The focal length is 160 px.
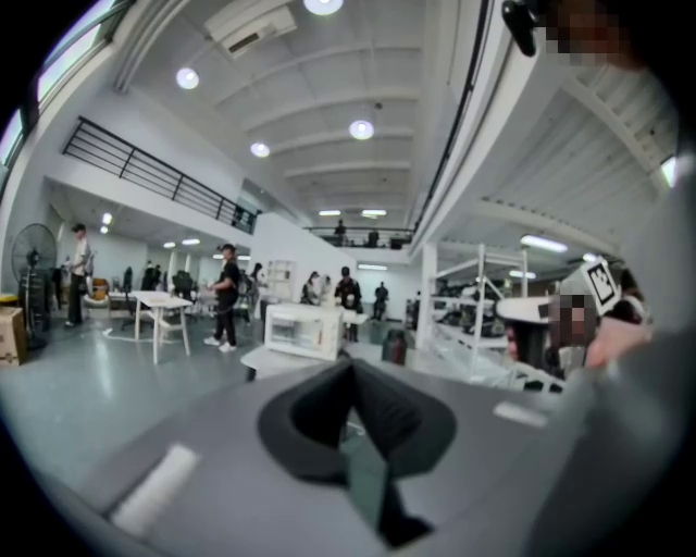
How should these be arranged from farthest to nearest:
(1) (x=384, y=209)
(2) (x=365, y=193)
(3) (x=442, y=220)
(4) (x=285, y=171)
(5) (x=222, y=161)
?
(1) (x=384, y=209) → (2) (x=365, y=193) → (4) (x=285, y=171) → (5) (x=222, y=161) → (3) (x=442, y=220)

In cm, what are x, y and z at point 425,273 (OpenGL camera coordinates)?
(164.3, 12.1, -330.8)

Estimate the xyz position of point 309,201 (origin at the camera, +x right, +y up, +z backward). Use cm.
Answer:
(-216.7, 426.2, -836.2)

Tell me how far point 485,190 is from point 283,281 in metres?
4.969

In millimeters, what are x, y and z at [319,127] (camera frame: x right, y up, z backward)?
(-967, 4942, -4155)

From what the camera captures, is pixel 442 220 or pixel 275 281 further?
pixel 275 281

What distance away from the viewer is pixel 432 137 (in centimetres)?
313.1

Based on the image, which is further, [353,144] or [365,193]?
[365,193]

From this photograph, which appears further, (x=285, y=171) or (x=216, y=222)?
(x=285, y=171)

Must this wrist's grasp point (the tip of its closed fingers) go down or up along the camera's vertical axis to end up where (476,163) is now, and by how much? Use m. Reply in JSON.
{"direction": "up", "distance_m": 1.146}

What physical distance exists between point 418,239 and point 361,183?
4.286 metres

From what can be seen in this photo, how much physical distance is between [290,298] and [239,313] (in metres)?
1.607

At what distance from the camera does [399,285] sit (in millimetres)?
6431

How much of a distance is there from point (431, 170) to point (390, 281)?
4.281 meters

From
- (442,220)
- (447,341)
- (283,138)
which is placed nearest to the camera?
(442,220)

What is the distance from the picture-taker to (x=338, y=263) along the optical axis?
15.509 feet

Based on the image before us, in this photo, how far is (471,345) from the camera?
1341mm

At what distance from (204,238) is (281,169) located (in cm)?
430.2

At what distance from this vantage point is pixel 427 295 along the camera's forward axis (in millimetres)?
3248

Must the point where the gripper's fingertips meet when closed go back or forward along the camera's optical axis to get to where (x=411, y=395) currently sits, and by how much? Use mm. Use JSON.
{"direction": "back", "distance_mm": 45}

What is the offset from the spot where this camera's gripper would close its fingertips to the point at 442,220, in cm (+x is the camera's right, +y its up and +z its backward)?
(144.3, 97.4, -215.9)

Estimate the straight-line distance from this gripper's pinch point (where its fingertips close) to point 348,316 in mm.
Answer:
2380

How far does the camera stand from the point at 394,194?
710.2 cm

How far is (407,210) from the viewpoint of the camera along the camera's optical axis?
7621mm

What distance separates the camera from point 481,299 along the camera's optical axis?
4.260 ft

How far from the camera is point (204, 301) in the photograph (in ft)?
11.640

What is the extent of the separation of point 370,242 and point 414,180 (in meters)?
2.959
